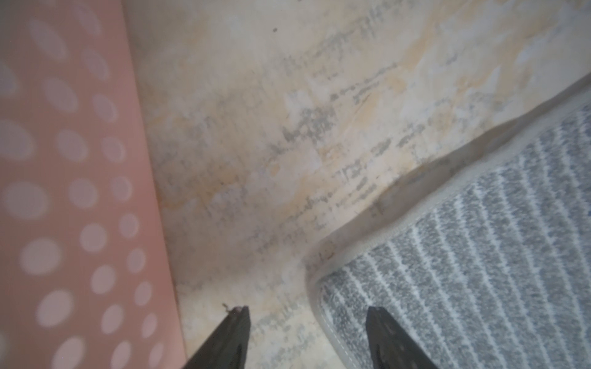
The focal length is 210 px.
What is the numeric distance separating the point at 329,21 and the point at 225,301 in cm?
14.3

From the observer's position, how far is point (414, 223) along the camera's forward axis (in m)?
0.11

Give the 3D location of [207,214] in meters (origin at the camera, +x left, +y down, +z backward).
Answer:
(0.047, 0.012, -0.106)

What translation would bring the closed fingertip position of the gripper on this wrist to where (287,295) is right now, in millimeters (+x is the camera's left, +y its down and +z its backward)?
(6, 4, -18)

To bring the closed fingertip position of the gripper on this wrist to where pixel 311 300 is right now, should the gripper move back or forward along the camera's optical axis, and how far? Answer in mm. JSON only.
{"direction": "forward", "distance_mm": 19}

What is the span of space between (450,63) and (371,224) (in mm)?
83

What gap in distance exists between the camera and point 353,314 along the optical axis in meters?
0.12

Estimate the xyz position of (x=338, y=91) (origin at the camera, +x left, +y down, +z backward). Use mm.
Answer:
(-20, -45, -101)

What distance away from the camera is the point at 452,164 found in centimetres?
10.6

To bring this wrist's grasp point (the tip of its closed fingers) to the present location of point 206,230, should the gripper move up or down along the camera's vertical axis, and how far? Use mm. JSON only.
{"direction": "up", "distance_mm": 30}

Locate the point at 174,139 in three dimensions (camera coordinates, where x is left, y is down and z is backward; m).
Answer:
(0.061, -0.023, -0.102)

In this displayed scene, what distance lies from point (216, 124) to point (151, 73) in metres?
0.04

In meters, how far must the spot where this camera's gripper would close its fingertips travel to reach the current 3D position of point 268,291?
0.02

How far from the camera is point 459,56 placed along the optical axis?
10.0cm

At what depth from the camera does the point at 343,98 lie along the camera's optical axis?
10.2 cm

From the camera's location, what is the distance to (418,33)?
3.87 inches

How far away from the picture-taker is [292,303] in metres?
0.11

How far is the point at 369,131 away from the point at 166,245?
0.387 feet

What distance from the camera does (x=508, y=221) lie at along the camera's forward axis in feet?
0.36

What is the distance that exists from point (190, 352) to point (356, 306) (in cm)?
9.6

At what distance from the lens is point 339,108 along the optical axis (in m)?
0.10

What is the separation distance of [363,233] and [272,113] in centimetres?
7.4
